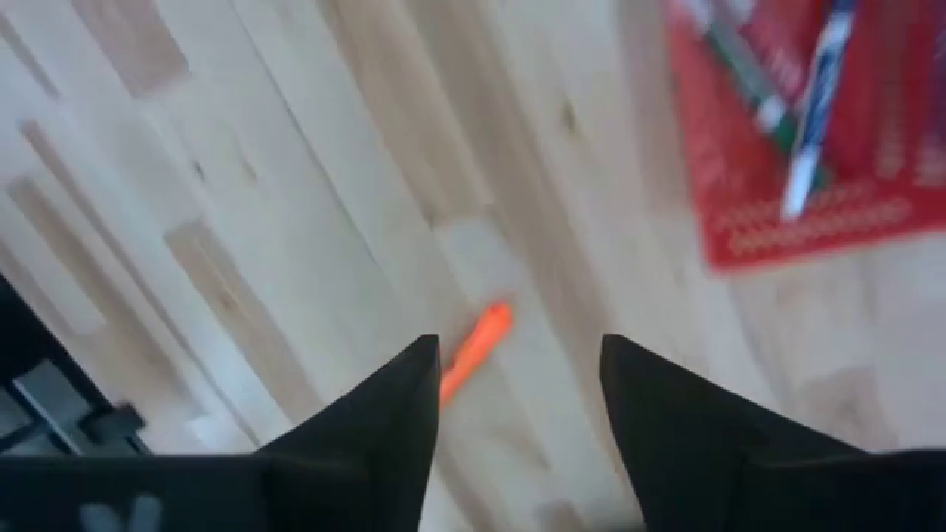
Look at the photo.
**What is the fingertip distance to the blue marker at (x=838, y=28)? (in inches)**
Approximately 9.1 inches

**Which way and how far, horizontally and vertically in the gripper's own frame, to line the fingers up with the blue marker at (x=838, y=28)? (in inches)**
6.2 inches right / 3.2 inches up

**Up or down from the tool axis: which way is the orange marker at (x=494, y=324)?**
Down

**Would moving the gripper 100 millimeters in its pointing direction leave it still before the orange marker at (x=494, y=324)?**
Yes

